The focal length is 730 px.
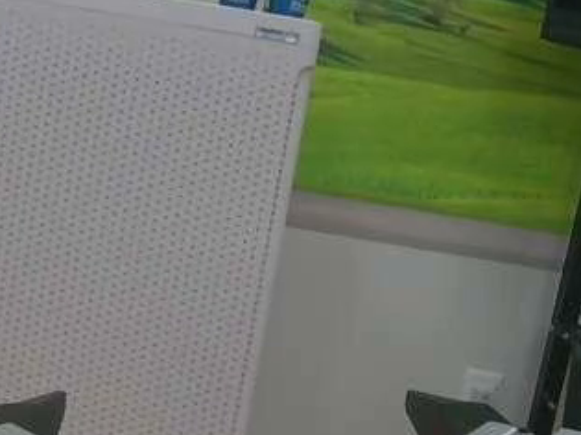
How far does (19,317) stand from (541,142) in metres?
1.196

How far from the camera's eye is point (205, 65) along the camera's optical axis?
1.177 meters

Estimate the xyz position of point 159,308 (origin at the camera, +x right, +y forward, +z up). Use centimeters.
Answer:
(-22.1, 120.3, -15.4)

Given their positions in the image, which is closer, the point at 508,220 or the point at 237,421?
the point at 237,421

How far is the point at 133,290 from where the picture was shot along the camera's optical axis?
3.929 feet

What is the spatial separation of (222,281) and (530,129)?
87.6 centimetres

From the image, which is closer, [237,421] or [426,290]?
[237,421]

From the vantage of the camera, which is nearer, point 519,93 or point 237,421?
point 237,421

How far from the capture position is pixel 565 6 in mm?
1454

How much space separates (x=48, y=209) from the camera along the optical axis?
1.177 m

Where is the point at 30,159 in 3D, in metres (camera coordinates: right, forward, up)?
(-0.432, 1.168, 0.097)

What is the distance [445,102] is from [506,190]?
0.803 feet

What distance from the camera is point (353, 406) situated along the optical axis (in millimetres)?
1741

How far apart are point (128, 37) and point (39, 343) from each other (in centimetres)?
53.4

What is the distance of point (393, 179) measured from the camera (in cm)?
170.3

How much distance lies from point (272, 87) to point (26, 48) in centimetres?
40.6

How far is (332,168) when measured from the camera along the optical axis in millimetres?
1691

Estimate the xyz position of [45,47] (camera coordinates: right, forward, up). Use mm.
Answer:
(-401, 1156, 279)

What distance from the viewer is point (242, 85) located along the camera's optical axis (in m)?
1.184

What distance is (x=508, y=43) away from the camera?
1695 mm

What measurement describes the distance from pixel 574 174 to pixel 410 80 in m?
0.428
